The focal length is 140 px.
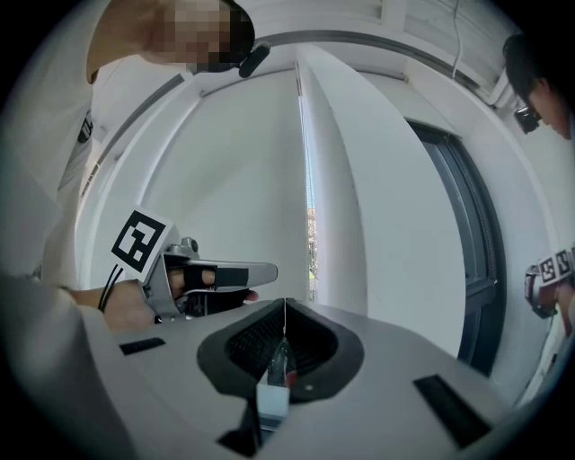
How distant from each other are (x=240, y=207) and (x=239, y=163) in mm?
155

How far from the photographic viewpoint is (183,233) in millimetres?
333

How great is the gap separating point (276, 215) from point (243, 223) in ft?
0.261

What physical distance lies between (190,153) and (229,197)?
0.347m

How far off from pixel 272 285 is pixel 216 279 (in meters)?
0.159

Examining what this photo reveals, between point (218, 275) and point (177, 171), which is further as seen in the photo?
point (177, 171)

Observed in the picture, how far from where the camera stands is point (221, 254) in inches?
11.76

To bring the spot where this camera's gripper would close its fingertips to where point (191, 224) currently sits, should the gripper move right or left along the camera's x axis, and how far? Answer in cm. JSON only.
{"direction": "left", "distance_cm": 26.1}

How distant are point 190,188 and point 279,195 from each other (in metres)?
0.312

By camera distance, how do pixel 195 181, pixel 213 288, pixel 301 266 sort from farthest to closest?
1. pixel 195 181
2. pixel 301 266
3. pixel 213 288

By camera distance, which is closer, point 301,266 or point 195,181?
point 301,266

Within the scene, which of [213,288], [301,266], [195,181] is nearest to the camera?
[213,288]

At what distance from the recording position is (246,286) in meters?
0.142

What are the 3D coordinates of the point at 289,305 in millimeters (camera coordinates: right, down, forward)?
(2, 55, 94)

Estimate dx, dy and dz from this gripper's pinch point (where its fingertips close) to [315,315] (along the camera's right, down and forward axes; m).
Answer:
(0.025, -0.001, -0.032)

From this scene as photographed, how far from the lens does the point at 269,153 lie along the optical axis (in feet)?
1.180

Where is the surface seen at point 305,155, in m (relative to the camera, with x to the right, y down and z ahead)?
(0.049, -0.205, 0.337)

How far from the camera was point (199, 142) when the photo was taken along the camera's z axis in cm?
45.0

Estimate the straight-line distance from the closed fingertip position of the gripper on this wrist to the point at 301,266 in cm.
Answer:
16.5

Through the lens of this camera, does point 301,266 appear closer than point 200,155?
Yes

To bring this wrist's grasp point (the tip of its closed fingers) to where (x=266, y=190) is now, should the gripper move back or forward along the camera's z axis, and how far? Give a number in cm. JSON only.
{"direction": "forward", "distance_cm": 21.9}

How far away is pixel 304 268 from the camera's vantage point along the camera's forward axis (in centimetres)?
26.5

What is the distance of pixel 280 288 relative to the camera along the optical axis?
262 millimetres

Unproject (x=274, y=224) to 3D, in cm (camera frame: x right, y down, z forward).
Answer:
(-2.7, -1.7, 29.9)

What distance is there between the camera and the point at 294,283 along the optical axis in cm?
26.0

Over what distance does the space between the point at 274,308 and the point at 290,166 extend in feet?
1.093

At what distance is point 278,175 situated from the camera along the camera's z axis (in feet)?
1.089
